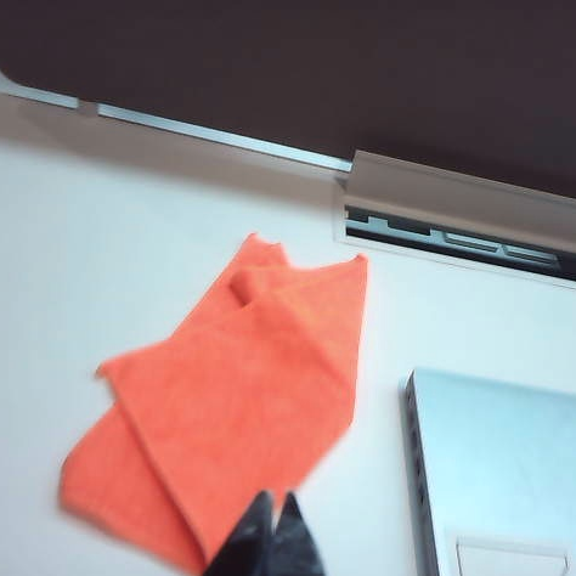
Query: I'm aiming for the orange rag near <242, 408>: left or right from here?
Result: Left.
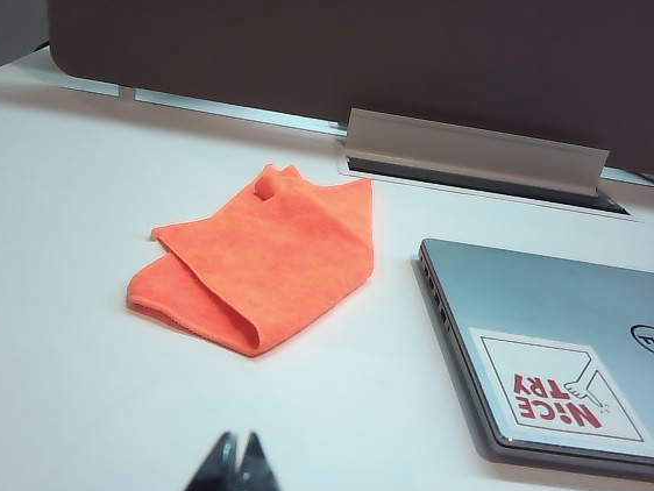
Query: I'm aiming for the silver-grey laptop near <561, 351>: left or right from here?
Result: Right.
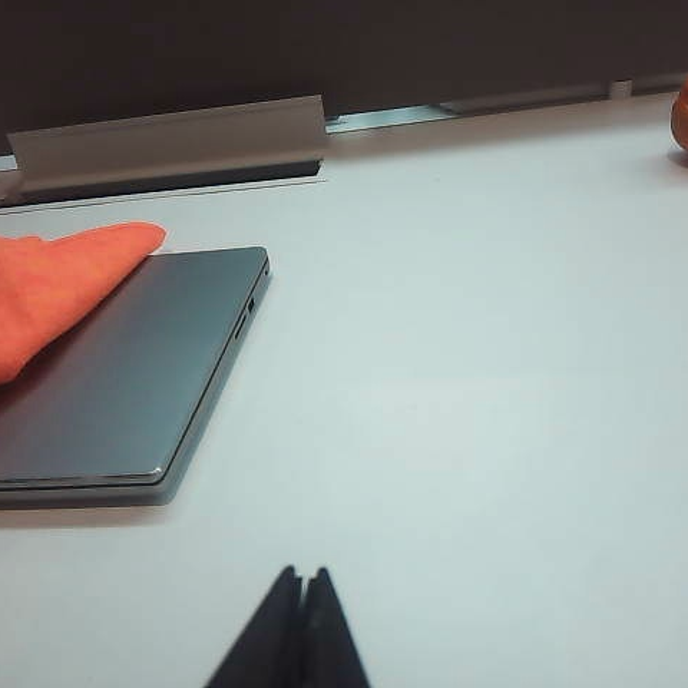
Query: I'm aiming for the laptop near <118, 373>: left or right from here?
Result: Left.
